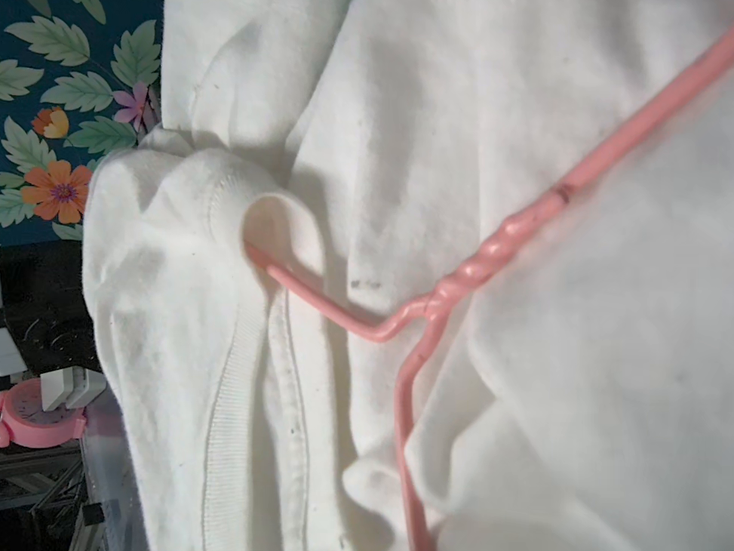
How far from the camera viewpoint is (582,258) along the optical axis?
0.068 metres

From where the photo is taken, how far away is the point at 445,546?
0.083 metres

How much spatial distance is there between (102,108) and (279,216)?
2.055 ft

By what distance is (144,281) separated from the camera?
0.206 metres

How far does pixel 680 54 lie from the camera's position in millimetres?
71

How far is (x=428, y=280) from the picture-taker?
106 millimetres

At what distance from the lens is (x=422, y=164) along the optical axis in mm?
111

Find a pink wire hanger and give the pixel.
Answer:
[496, 250]

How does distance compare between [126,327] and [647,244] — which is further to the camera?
[126,327]

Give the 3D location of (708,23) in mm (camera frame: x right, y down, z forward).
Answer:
(47, -32, 69)

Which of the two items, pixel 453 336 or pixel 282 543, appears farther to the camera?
pixel 282 543

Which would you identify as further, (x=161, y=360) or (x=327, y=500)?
(x=161, y=360)

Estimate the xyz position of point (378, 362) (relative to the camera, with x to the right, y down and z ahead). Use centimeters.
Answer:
(0.3, 1.8, 10.9)

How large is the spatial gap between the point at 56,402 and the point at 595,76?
0.922 m

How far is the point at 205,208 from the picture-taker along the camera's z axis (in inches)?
6.08

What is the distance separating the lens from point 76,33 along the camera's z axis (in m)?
0.608

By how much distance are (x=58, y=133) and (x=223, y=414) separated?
643 mm

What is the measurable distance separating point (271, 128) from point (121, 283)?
0.099m
